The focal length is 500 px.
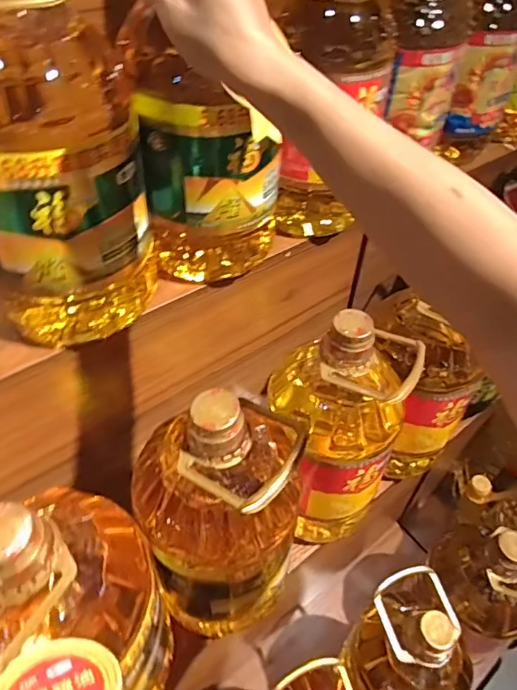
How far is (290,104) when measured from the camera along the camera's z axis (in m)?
0.29

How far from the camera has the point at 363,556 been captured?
3.366 ft

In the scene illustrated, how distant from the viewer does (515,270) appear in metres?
0.27

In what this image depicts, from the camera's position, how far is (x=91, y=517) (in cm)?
43.9

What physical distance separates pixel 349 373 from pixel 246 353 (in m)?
0.31

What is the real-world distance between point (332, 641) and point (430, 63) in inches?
38.21

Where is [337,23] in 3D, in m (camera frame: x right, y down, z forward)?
(0.085, -0.344, 0.503)

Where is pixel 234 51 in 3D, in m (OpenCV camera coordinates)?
(-0.014, -0.171, 0.278)

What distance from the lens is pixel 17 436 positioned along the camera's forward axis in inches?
23.65

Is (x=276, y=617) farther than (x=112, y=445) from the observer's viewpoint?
Yes

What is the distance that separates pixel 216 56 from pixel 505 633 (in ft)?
2.75

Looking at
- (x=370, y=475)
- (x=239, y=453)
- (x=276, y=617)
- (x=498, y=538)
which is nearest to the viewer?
(x=239, y=453)

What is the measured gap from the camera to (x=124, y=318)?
53.9 centimetres

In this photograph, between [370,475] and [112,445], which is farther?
[112,445]

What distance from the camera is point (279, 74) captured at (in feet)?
0.93

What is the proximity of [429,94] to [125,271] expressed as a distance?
467 millimetres

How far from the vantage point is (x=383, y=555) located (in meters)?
1.04

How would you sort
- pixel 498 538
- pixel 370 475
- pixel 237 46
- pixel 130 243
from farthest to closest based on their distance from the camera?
pixel 498 538 → pixel 370 475 → pixel 130 243 → pixel 237 46

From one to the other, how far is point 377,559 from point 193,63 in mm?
996

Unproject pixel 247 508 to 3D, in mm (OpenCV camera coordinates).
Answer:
(-8, 125, 403)

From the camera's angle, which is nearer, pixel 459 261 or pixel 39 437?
pixel 459 261

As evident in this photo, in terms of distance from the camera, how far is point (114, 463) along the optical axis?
73.5cm

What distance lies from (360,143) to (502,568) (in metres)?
0.67
